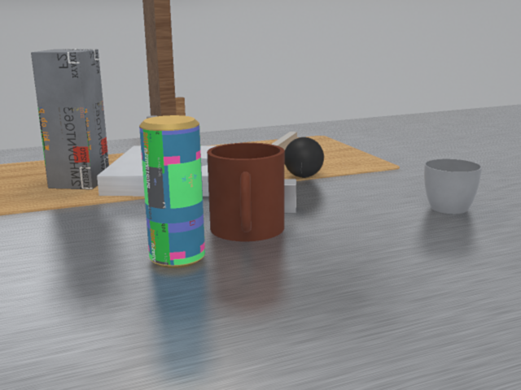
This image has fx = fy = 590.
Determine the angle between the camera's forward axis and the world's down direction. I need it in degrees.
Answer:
About 73 degrees.
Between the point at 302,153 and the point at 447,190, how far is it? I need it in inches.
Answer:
About 8 inches.
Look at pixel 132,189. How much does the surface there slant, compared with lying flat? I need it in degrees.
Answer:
About 90 degrees.
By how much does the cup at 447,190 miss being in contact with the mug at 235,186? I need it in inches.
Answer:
About 7 inches.
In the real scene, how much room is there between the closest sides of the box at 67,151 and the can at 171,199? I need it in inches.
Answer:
About 10 inches.
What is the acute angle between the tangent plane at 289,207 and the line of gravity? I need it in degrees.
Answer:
About 0 degrees.
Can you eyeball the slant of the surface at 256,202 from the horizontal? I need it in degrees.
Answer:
About 90 degrees.
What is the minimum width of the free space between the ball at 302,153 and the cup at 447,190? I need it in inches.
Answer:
About 6 inches.
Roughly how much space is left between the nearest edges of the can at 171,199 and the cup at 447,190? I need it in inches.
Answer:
About 11 inches.
